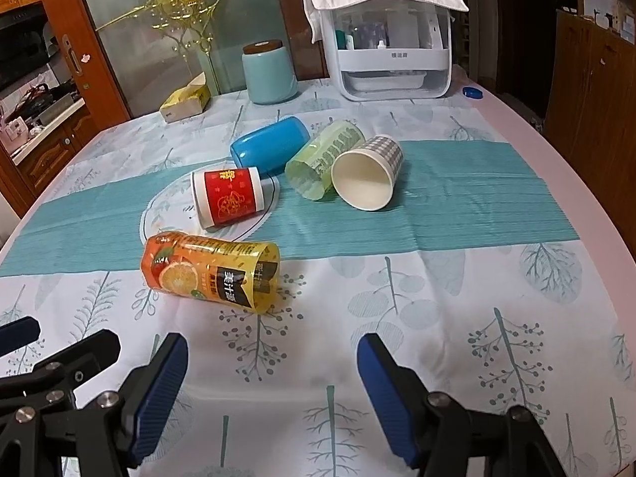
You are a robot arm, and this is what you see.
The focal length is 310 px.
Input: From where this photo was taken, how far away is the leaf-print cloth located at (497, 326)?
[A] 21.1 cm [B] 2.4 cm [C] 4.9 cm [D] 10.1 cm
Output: A
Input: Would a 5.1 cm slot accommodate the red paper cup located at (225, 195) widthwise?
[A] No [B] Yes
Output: A
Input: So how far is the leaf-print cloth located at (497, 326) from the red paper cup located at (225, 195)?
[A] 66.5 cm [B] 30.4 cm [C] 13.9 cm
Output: B
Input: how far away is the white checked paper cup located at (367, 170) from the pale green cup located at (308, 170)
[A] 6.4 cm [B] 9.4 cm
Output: A
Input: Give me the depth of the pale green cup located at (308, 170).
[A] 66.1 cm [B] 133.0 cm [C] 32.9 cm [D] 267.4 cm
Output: C
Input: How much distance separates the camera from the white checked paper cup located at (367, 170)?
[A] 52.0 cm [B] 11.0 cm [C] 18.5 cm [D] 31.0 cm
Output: D
